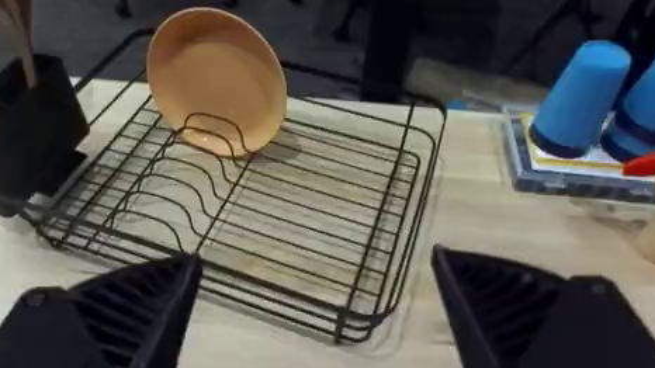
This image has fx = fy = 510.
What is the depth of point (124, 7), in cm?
237.0
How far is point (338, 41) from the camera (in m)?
2.33
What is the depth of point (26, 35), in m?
0.55
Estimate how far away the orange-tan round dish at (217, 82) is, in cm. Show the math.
Real span ~ 17.1 cm
Edge pixels: (216, 9), (216, 155)
Apparent span = 155 - 9 = 146 px
Depth = focal length * real span / apparent span = 510 * 17.1 / 146 = 59.7 cm
